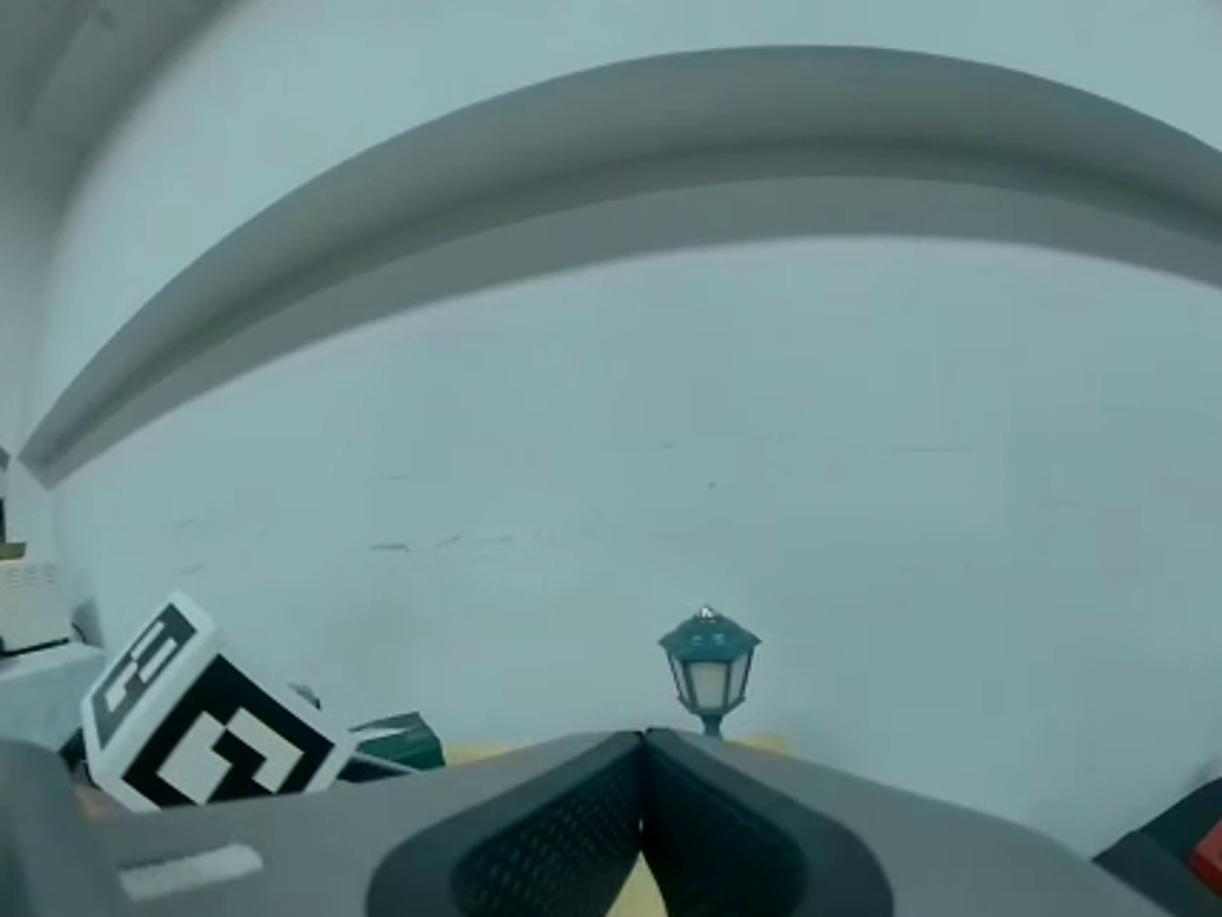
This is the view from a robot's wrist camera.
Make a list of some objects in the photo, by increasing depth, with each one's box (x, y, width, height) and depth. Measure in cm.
1. teal lantern: [660, 606, 99, 131], 31.1 cm
2. dark green object: [351, 711, 94, 57], 34.3 cm

